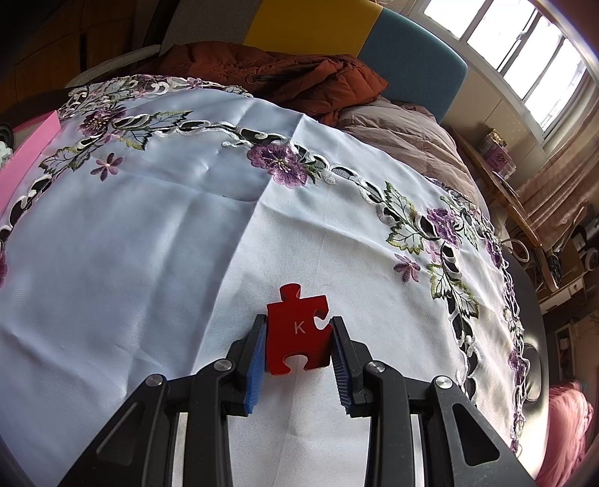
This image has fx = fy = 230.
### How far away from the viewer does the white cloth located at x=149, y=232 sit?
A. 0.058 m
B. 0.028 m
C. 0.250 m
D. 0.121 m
D

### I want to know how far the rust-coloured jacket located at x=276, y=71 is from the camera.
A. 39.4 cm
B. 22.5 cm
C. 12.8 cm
A

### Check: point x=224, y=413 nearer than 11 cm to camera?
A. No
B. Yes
B

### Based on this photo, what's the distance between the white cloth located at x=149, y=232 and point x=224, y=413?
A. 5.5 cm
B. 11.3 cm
B

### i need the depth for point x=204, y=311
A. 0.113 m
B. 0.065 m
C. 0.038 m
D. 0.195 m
A

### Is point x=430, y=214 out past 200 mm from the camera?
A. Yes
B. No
A

